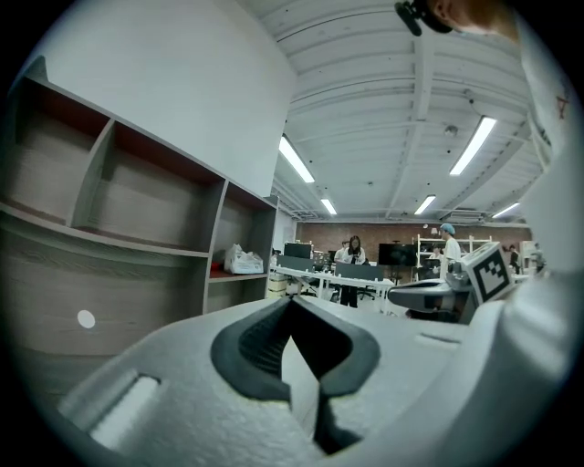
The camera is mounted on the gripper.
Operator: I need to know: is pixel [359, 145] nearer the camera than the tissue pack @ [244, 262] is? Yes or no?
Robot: No.
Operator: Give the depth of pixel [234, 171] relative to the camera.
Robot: 50.6 cm.
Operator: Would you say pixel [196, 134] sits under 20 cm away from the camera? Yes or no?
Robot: No.
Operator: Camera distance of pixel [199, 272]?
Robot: 31.5 cm.
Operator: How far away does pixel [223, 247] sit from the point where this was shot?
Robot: 48.3 cm.
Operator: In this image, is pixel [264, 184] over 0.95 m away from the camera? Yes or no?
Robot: No.
